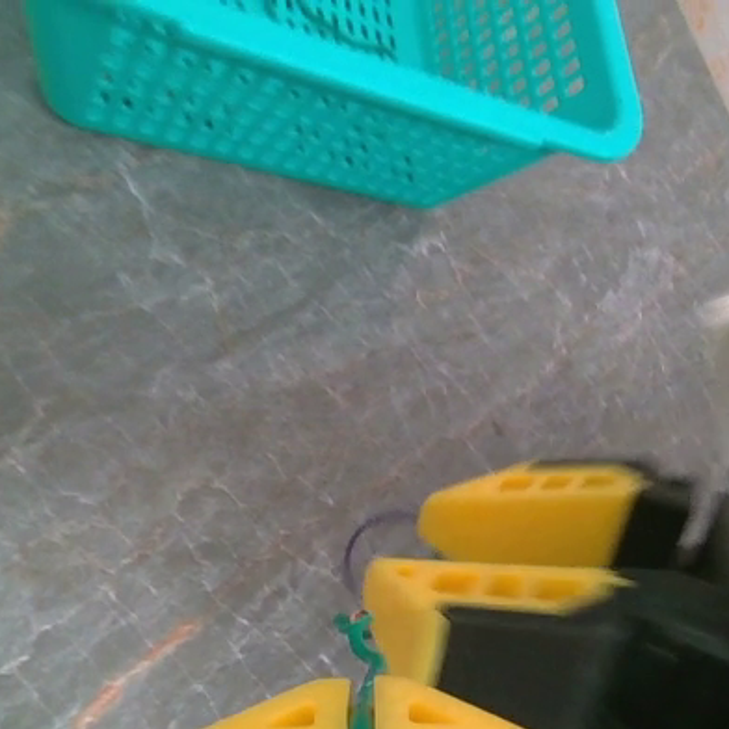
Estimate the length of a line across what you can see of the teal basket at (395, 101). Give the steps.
Physical size ≈ 24.2 cm
Edges: (49, 103), (638, 103)
Size in the image = 638 − 49 = 589 px
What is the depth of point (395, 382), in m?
0.341
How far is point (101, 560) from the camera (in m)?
0.258
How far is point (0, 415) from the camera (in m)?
0.256
